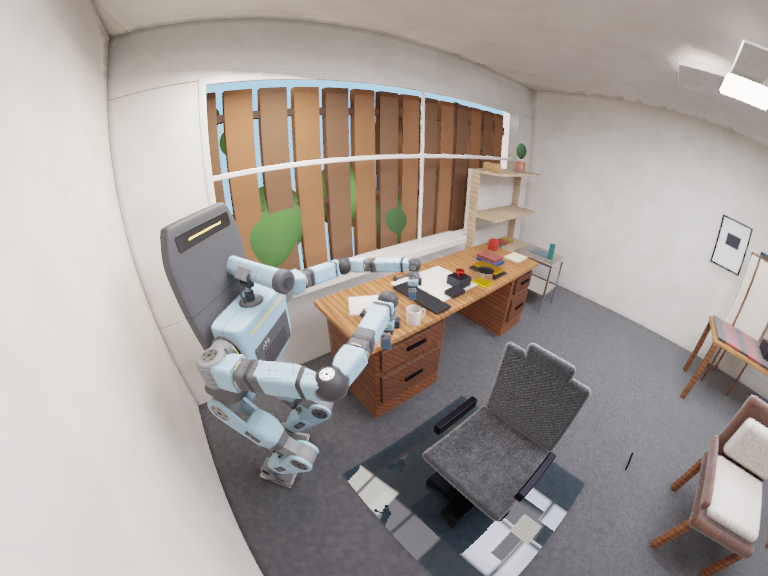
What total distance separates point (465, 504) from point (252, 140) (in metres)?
2.69

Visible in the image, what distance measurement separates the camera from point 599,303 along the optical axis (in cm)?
329.8

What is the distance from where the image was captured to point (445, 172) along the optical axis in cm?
303.1

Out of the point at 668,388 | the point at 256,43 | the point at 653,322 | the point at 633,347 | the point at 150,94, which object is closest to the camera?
the point at 150,94

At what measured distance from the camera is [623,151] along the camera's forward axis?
2.43 meters

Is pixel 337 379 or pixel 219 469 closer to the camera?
pixel 337 379

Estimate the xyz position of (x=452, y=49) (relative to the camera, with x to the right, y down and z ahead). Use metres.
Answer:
(0.609, -2.120, 1.973)

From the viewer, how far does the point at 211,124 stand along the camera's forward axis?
153.3 centimetres

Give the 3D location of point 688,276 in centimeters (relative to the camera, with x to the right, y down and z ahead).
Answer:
(359.6, -13.6, 214.7)

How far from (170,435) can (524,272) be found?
9.157 ft

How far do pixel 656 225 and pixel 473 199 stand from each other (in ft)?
7.70

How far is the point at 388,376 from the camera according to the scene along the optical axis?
5.784 feet

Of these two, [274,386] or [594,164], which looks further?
[594,164]

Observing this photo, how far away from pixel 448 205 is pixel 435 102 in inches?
46.79

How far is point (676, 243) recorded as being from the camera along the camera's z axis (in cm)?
220.5

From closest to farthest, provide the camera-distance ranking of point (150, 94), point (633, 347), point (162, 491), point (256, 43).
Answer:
point (162, 491) < point (150, 94) < point (256, 43) < point (633, 347)

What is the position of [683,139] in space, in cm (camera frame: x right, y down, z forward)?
(331.9, -164.6, 173.4)

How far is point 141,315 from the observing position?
1.26 m

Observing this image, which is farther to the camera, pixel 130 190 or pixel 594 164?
pixel 594 164

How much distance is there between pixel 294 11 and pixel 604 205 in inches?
149.16

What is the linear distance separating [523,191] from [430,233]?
1709 mm

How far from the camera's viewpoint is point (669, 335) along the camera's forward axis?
247.6cm

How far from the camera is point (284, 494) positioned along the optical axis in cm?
142.3
